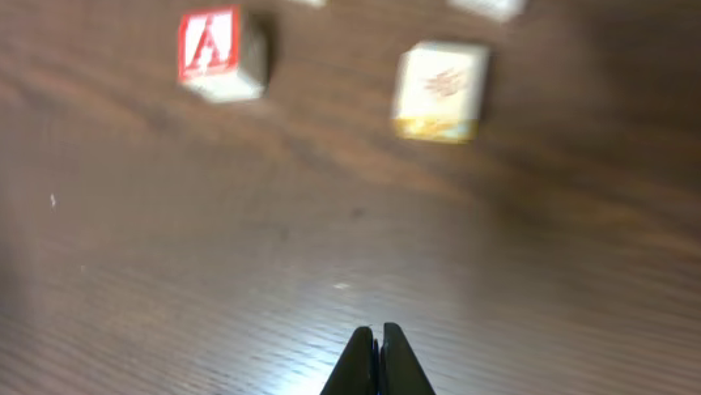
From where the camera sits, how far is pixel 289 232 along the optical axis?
21.3 cm

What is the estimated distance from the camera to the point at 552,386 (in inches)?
6.93

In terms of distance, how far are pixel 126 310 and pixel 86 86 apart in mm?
131

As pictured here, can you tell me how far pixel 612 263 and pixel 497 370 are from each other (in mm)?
68

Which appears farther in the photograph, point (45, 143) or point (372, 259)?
point (45, 143)

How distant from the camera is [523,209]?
0.19 meters

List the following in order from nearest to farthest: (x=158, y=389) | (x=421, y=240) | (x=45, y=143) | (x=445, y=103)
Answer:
1. (x=445, y=103)
2. (x=421, y=240)
3. (x=158, y=389)
4. (x=45, y=143)

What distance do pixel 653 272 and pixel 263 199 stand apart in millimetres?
181

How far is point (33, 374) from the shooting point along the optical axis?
0.779ft

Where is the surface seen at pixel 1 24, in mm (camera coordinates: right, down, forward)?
(-217, -108, 275)

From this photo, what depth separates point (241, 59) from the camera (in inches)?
7.88

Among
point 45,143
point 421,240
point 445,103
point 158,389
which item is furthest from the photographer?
point 45,143

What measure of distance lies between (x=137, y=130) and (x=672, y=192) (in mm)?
267

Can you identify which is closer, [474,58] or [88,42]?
[474,58]

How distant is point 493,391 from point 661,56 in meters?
0.17

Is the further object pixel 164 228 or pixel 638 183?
pixel 164 228

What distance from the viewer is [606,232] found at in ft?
0.59

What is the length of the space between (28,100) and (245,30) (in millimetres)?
154

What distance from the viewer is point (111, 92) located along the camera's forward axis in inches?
9.79

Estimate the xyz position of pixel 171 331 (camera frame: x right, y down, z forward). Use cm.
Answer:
(-9.2, 6.9, 22.2)

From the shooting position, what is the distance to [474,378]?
184 millimetres

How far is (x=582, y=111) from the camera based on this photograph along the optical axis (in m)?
0.19

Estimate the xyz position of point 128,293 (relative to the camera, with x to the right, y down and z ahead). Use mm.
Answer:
(-118, 52, 231)
